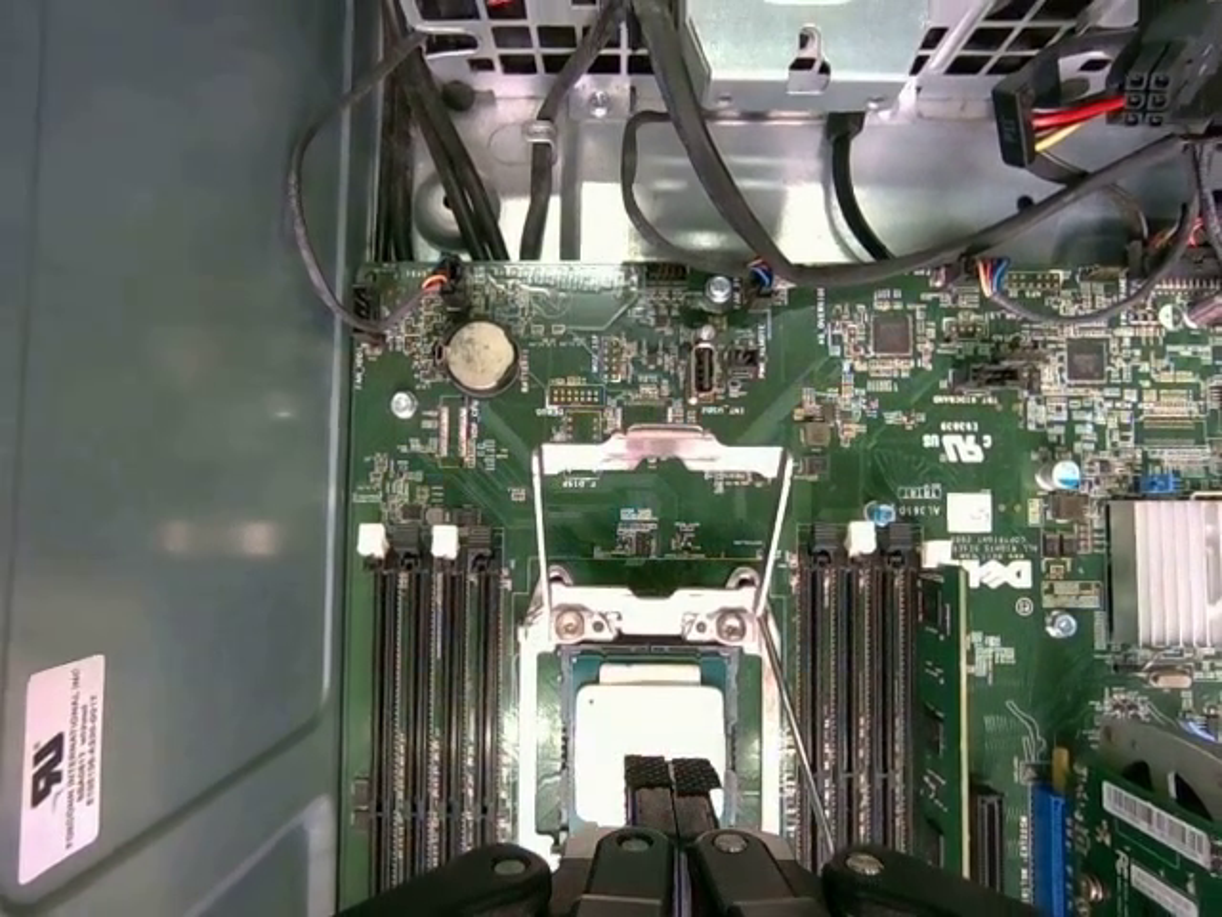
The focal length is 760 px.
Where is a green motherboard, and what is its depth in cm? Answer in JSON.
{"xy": [944, 449], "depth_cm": 22.4}
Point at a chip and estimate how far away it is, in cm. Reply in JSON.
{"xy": [892, 329], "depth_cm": 22.6}
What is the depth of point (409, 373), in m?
0.23
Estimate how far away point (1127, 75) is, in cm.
14.6
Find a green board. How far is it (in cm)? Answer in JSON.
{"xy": [909, 400], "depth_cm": 22.5}
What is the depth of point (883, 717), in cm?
21.6
